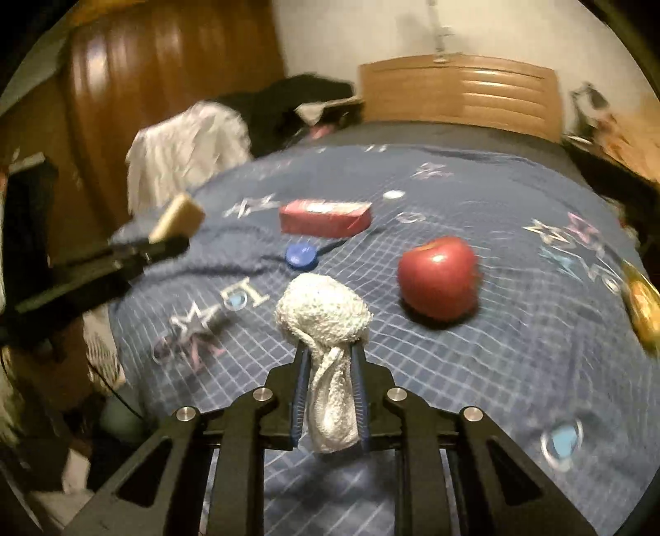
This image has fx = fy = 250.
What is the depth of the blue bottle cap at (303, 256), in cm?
32.0
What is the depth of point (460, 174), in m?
0.52
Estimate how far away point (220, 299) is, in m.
0.28
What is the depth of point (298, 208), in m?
0.37
